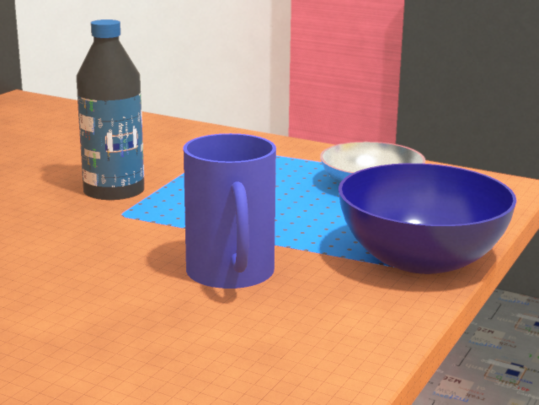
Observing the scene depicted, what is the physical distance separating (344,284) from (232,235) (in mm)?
109

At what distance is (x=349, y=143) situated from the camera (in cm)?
109.5

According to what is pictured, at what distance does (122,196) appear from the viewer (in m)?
1.012

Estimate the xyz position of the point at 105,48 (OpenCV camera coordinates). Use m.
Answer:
(-0.166, -0.156, 0.968)

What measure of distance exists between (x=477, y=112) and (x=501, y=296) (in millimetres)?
488

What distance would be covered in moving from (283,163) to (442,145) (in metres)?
1.430

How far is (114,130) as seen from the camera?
38.70 inches

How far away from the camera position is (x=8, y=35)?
54.60 inches

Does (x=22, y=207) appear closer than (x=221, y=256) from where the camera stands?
No

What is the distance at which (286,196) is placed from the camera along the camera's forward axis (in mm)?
1026

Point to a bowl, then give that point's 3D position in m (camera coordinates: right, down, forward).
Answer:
(425, 205), at (0.152, 0.003, 0.931)

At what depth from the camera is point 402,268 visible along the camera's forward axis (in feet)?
2.759

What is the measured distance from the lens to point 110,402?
0.657m

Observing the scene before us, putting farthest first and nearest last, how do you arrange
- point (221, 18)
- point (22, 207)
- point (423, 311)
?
1. point (221, 18)
2. point (22, 207)
3. point (423, 311)

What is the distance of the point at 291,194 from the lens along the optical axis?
40.60 inches

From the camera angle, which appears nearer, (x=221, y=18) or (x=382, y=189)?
(x=382, y=189)

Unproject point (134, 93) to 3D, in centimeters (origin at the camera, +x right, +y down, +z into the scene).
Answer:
(-13.9, -11.2, 98.5)

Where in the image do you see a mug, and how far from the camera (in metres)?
(230, 209), 0.795 metres

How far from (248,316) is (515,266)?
6.047 feet
